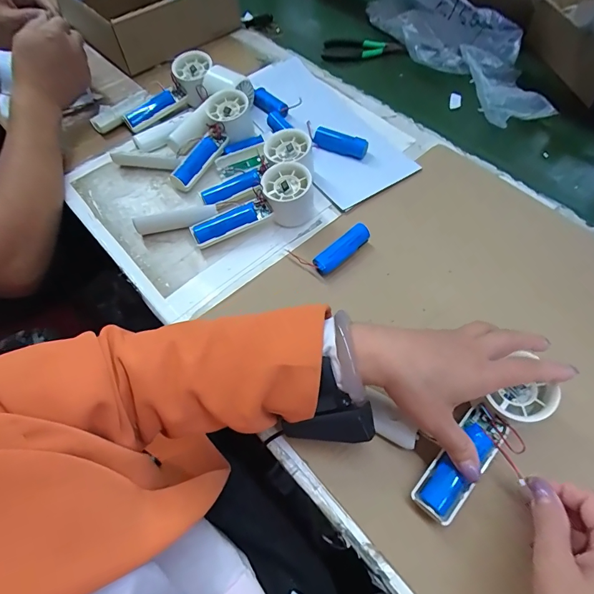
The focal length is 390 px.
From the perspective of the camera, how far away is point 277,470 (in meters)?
0.465

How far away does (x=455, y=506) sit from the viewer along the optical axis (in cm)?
29.9

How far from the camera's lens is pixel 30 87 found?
1.664 ft

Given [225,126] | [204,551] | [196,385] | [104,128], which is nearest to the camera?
[196,385]

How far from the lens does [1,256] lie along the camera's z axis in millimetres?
408

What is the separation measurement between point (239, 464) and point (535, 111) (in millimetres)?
618

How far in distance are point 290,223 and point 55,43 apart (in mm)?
393

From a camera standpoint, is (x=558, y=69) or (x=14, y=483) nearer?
(x=14, y=483)

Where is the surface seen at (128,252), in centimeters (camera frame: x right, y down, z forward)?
(-19.7, -5.2, 45.1)

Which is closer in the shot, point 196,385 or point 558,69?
point 196,385

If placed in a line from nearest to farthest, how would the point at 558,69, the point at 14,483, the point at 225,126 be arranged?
1. the point at 14,483
2. the point at 225,126
3. the point at 558,69

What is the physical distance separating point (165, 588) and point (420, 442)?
214 millimetres

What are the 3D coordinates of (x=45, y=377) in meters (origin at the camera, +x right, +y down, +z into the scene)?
(-0.167, 0.054, 0.256)

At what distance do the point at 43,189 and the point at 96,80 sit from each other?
0.888 feet

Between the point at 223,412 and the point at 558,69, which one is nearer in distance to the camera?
the point at 223,412

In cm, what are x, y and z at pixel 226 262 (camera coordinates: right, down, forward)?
(-8.2, -4.0, 44.9)

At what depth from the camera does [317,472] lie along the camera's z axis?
33.5 cm

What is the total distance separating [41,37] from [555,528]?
0.710 meters

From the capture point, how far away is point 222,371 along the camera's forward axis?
280 millimetres

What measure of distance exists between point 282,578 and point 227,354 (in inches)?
9.49

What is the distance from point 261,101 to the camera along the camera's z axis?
571mm

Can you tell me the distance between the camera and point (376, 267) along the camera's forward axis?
0.439 meters

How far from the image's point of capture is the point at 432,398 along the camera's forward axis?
27.5cm
